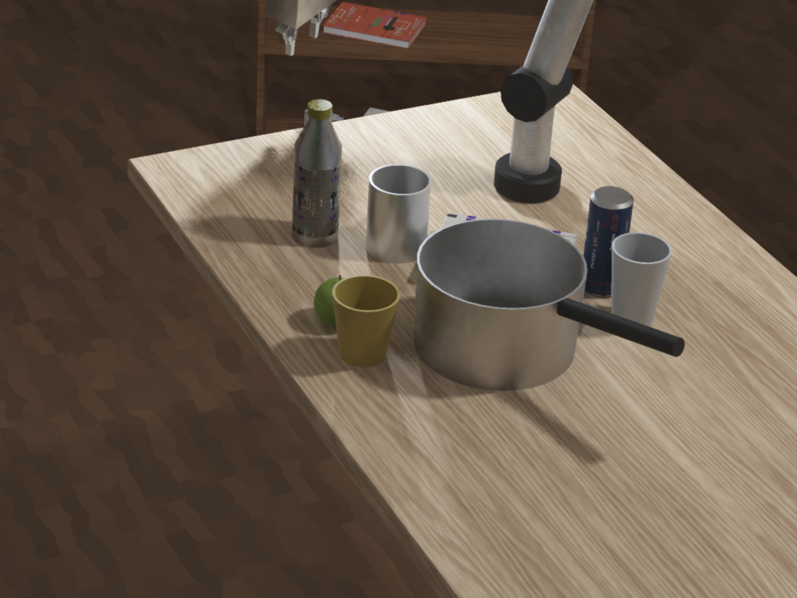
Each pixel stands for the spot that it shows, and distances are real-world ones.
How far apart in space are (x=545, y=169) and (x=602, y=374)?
42.4 cm

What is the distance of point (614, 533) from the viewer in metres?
2.234

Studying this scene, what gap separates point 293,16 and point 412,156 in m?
0.252

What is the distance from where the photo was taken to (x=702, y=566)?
219.7 centimetres

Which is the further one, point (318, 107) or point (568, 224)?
point (568, 224)

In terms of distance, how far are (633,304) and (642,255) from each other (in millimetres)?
69

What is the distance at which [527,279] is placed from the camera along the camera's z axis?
2.577 metres

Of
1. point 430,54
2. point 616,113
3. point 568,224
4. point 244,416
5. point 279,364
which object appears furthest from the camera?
point 616,113

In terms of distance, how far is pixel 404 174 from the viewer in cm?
268.1

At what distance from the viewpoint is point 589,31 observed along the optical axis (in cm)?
432.4

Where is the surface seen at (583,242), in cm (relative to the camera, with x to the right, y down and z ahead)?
(24.0, -7.3, 273.4)

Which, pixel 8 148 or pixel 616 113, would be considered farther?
pixel 616 113

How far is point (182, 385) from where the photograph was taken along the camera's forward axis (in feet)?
12.554

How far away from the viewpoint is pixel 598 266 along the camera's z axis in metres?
2.598

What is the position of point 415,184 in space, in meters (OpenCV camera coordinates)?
(0.021, -0.145, 2.683)

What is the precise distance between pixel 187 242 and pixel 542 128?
490mm

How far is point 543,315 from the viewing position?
94.36 inches
